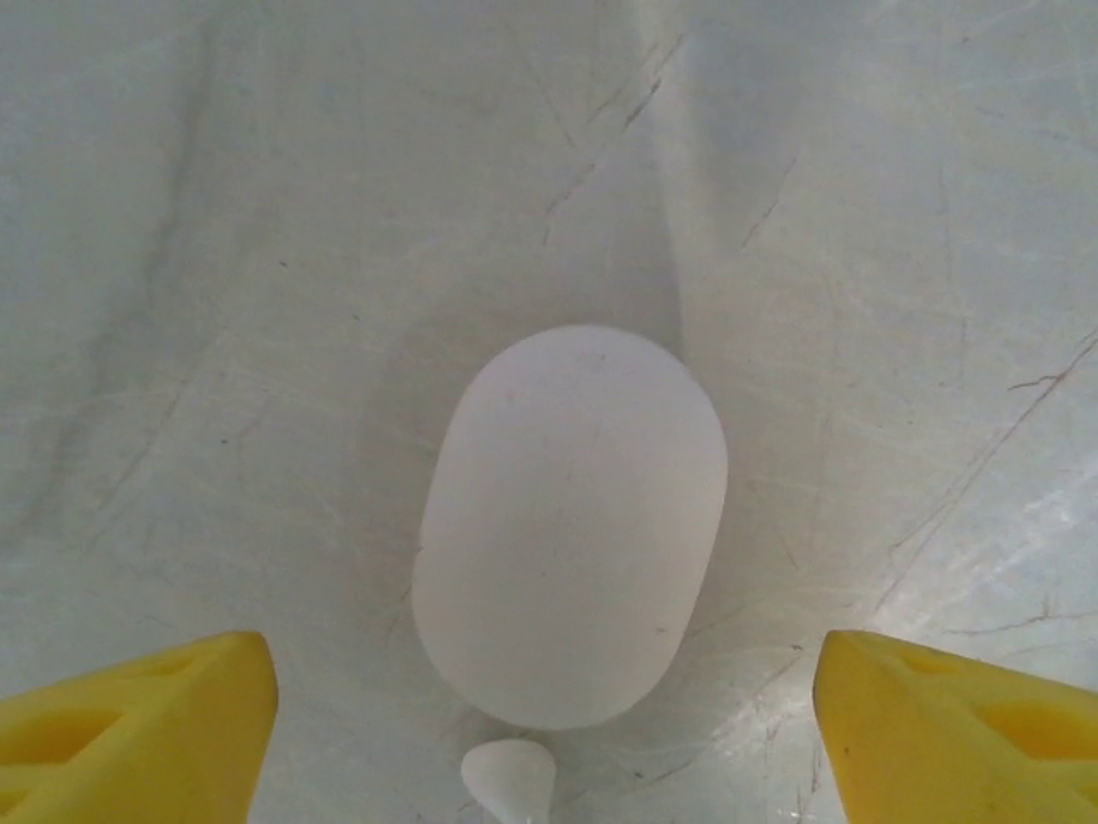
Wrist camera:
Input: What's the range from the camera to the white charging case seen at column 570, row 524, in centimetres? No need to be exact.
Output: 9 centimetres
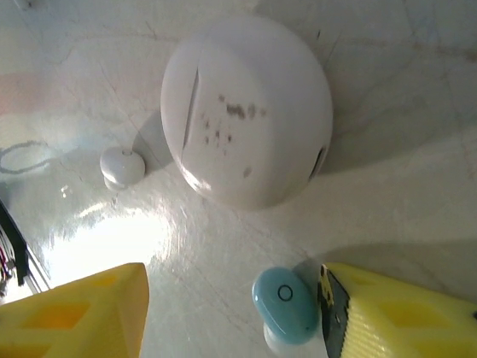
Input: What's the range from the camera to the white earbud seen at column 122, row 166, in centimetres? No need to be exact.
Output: 14 centimetres
